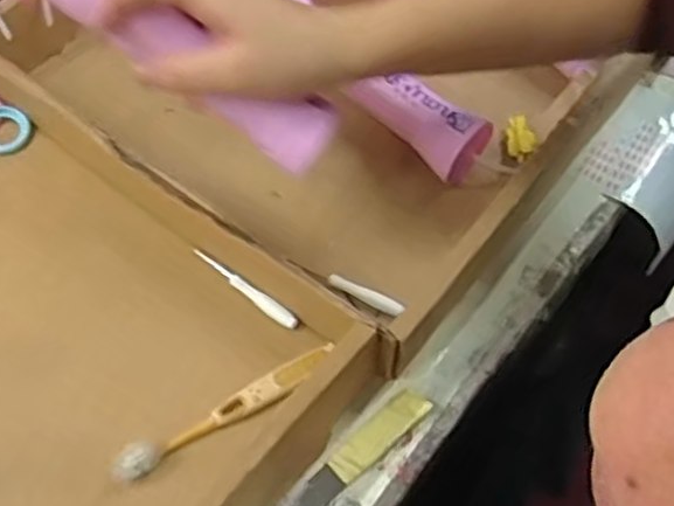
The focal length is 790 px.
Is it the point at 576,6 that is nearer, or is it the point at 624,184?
the point at 576,6

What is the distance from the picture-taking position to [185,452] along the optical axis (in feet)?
1.440

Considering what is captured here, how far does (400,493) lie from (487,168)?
22.9 centimetres

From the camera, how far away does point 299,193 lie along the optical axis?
0.536m

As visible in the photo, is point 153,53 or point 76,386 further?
point 76,386

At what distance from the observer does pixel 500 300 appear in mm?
500

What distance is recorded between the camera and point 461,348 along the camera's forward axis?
0.483 m

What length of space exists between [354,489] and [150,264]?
0.191 meters

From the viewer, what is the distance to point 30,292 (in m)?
0.495

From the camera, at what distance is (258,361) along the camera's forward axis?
469mm

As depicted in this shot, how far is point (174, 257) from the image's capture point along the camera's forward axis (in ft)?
1.660

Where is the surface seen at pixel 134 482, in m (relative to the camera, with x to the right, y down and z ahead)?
(-0.110, 0.125, 0.430)

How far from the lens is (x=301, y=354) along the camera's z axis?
1.520ft

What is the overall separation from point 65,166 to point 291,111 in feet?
0.650

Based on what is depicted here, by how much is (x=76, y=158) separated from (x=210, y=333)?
0.556ft

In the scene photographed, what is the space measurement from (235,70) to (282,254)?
15.0 centimetres

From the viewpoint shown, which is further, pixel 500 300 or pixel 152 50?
pixel 500 300

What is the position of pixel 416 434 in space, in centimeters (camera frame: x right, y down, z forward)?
(4.6, 10.5, 45.6)

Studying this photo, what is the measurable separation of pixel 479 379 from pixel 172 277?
0.201m

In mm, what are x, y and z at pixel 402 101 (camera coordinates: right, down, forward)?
(44, -102, 528)

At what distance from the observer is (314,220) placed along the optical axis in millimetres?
528

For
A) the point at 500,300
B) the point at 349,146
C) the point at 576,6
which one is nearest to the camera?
the point at 576,6

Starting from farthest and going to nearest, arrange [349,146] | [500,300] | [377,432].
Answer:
[349,146]
[500,300]
[377,432]
